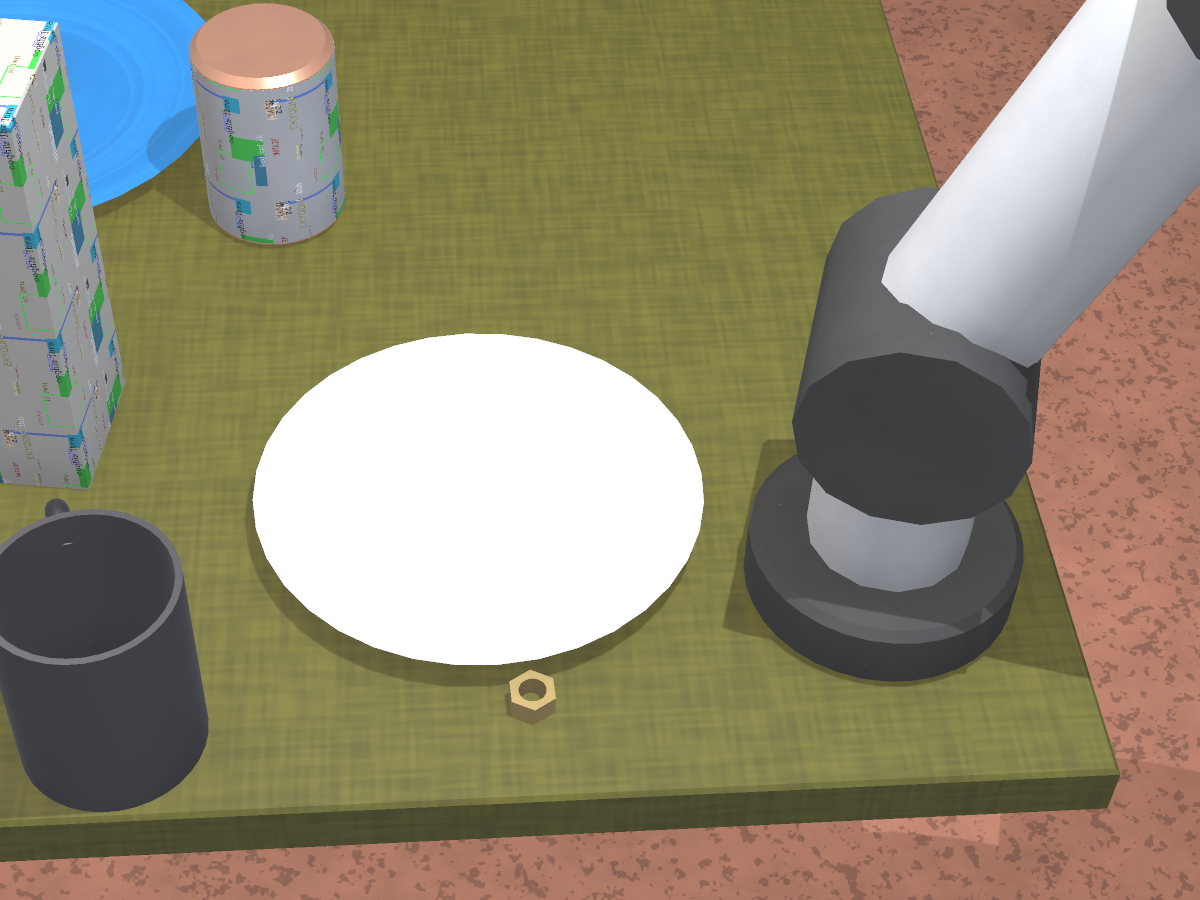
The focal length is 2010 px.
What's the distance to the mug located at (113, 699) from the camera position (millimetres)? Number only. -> 786
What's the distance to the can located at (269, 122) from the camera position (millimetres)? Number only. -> 1025
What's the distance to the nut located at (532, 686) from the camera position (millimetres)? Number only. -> 884
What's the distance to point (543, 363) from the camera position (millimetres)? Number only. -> 1013
